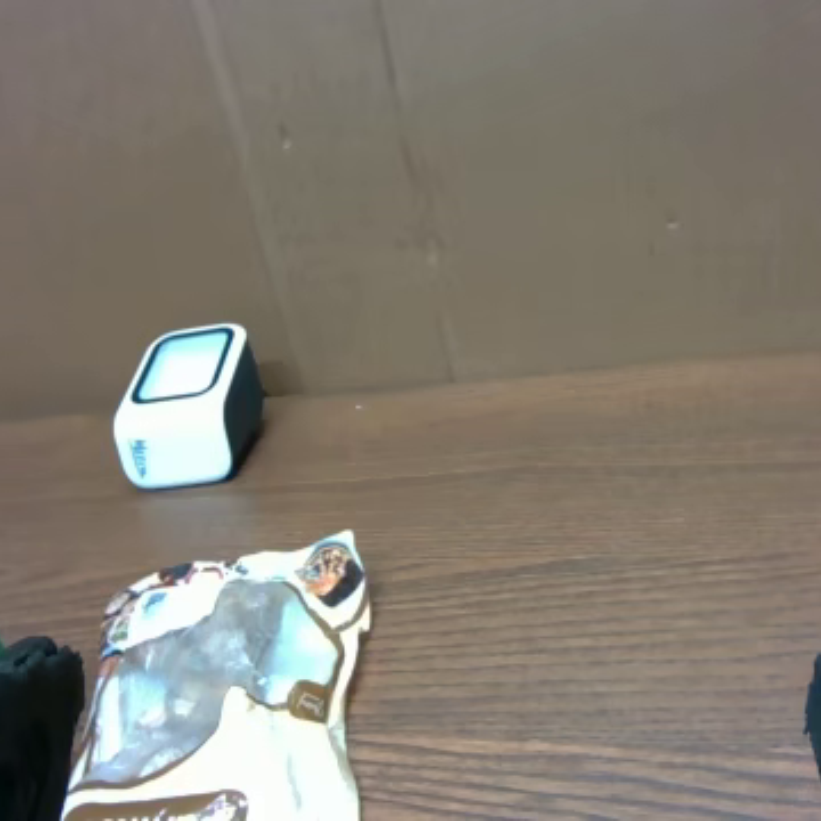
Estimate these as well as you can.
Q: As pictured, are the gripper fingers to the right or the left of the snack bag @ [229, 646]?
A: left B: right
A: B
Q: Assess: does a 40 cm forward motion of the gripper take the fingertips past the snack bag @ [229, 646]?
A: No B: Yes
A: B
